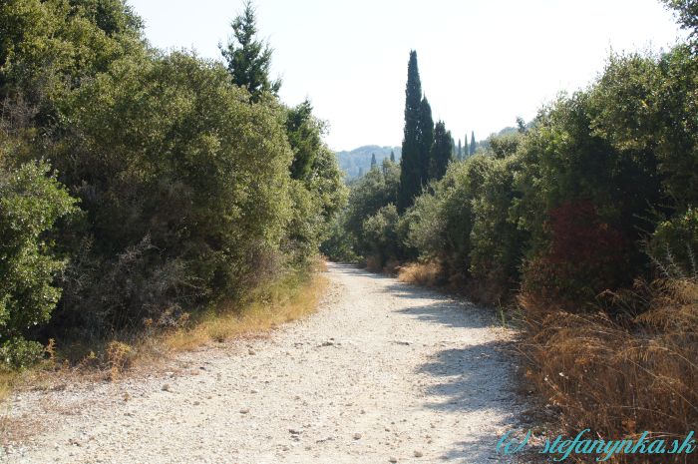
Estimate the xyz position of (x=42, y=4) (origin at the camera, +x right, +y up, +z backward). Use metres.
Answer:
(-7.85, 5.82, -13.66)

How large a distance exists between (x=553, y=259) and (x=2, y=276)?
32.8 feet

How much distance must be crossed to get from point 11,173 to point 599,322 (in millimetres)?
9729

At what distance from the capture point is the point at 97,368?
885 cm

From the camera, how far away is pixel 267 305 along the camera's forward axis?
51.1 ft

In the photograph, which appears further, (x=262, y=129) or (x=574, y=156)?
(x=262, y=129)

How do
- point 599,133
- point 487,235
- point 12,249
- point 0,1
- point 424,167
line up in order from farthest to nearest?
point 424,167
point 487,235
point 0,1
point 599,133
point 12,249

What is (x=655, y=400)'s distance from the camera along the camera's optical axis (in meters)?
4.79

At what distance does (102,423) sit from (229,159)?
689cm

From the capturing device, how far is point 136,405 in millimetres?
7246

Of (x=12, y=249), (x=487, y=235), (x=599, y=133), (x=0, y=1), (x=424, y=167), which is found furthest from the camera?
(x=424, y=167)

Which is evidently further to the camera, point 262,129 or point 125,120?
point 262,129

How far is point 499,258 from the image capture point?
19.3 meters

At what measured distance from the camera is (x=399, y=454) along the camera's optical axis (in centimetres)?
554

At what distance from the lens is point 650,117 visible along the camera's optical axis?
9.09 m

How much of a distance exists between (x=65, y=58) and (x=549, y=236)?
41.9 ft

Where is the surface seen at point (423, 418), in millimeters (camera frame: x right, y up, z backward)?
(942, -2363, -6762)

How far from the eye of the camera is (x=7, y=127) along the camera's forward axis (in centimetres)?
1136

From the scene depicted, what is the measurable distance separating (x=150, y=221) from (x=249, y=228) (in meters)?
2.59

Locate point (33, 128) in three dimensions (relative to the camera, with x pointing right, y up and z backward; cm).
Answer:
(-676, 222, -1142)

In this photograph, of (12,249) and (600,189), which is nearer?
(12,249)

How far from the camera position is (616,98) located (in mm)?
9812

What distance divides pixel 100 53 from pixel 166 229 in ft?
21.1
